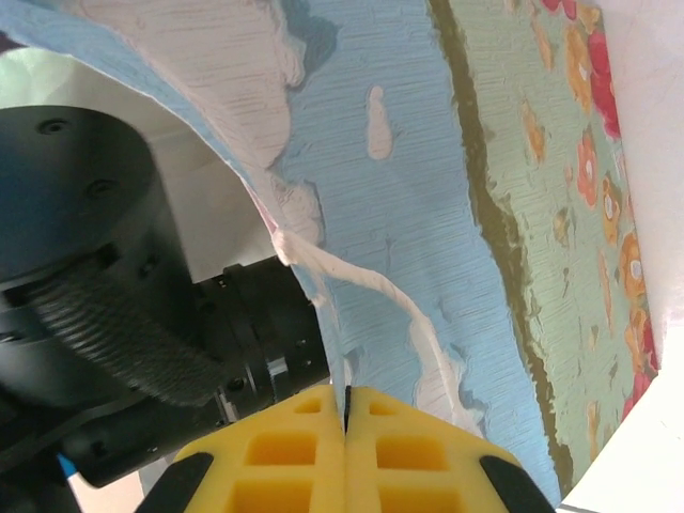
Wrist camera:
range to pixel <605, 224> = 197 mm
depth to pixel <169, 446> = 141 mm
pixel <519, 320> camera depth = 146 mm
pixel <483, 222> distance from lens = 138 mm
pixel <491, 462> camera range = 61 mm
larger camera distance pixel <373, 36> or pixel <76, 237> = pixel <373, 36>
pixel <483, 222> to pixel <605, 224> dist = 98 mm
